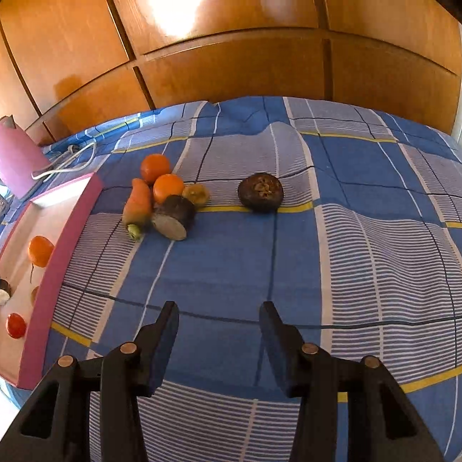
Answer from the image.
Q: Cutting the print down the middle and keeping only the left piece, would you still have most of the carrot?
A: Yes.
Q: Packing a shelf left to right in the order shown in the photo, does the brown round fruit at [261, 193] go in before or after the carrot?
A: After.
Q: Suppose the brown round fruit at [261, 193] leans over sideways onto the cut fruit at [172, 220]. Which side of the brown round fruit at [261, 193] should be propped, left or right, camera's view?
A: Left.
